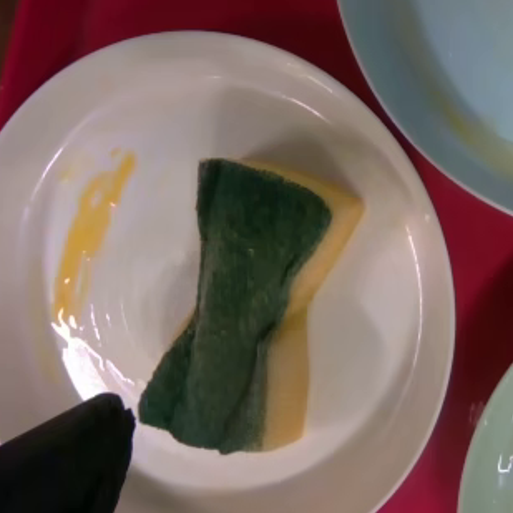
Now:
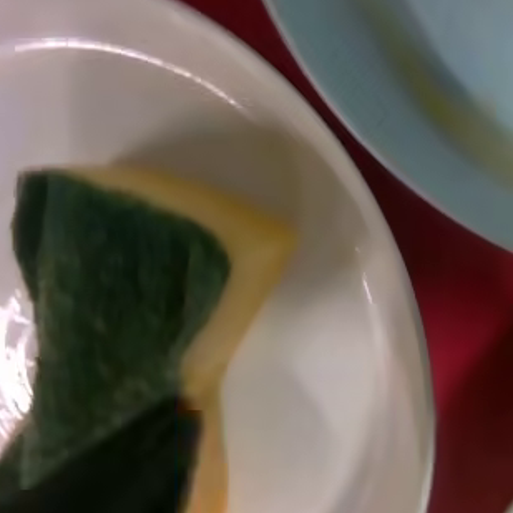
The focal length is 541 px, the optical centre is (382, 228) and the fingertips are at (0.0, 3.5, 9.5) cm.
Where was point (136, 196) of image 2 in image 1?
[277, 174]
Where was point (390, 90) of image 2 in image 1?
[430, 112]
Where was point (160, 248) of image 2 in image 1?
[289, 205]
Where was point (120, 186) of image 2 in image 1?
[265, 168]
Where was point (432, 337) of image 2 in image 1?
[454, 275]
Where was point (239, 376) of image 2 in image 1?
[321, 305]
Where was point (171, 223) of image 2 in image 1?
[297, 190]
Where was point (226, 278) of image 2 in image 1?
[328, 224]
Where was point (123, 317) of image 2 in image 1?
[263, 249]
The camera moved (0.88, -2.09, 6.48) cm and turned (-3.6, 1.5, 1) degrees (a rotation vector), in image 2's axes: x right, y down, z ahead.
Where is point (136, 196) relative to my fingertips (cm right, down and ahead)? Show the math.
Match in image 1: (277, 174)
Lens distortion: small
Without the rotation = (277, 174) rotated by (3.6, -1.5, -1) degrees = (260, 141)
Parallax in x = 260 - 136 = 124 px
Pixels from centre = 260 - 382 = -122 px
Depth = (focal length * move right - pixels from centre * move ahead) / parallax = (541 * 0.88 - (-122) * 6.48) / 124 = (476.08 - (-790.56)) / 124 = 1266.64 / 124 = 10.2 cm
Right of the camera = (x - centre x) * depth / focal length = (136 - 382) * 10.2 / 541 = -4.6 cm
Down from the camera = (y - centre y) * depth / focal length = (196 - 228) * 10.2 / 541 = -0.6 cm
From the fingertips = (right, down, depth) - fingertips = (-4.6, -0.6, 10.2) - (0.0, 3.5, 9.5) = (-4.6, -4.1, 0.7) cm
Between the fingers? no
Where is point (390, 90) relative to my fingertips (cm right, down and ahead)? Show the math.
Match in image 1: (430, 112)
Lens distortion: small
Without the rotation = (430, 112) rotated by (3.6, -1.5, -1) degrees = (414, 75)
Parallax in x = 414 - 390 = 24 px
Pixels from centre = 414 - 382 = 32 px
Depth = (focal length * move right - pixels from centre * move ahead) / parallax = (541 * 0.88 - 32 * 6.48) / 24 = (476.08 - 207.36) / 24 = 268.72 / 24 = 11.2 cm
Right of the camera = (x - centre x) * depth / focal length = (390 - 382) * 11.2 / 541 = 0.2 cm
Down from the camera = (y - centre y) * depth / focal length = (90 - 228) * 11.2 / 541 = -2.9 cm
From the fingertips = (right, down, depth) - fingertips = (0.2, -2.9, 11.2) - (0.0, 3.5, 9.5) = (0.2, -6.4, 1.7) cm
Between the fingers? no
